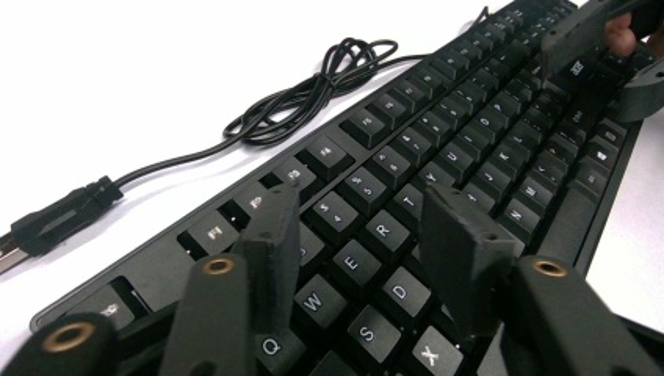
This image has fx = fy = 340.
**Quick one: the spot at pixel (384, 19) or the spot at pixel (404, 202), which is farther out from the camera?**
the spot at pixel (384, 19)

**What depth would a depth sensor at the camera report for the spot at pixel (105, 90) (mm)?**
172 millimetres

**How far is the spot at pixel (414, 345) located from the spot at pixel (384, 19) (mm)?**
242 millimetres

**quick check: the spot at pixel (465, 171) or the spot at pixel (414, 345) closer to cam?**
the spot at pixel (414, 345)

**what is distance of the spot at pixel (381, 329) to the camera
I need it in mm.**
109 millimetres

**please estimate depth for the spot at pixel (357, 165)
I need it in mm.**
149 millimetres

